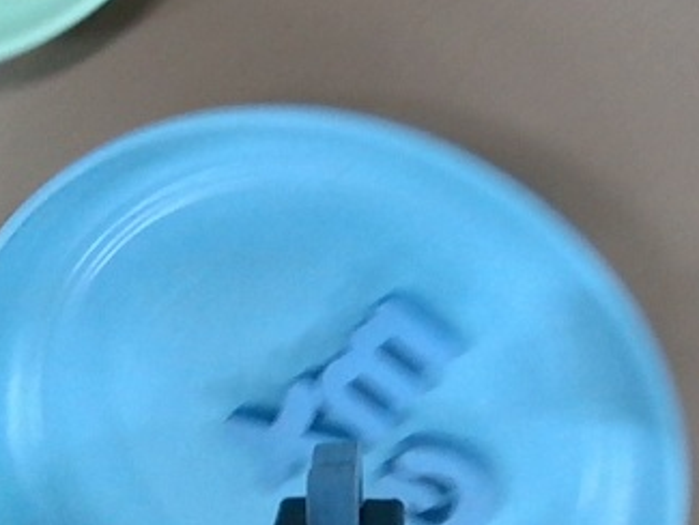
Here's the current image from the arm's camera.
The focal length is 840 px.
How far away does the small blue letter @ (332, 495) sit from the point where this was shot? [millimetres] approx. 138 millimetres
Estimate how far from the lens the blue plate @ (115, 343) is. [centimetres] approx. 24.0 centimetres
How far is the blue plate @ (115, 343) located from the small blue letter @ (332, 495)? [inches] approx. 4.7 inches
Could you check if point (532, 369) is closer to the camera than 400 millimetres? yes
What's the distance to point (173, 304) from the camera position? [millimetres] approx. 233 millimetres
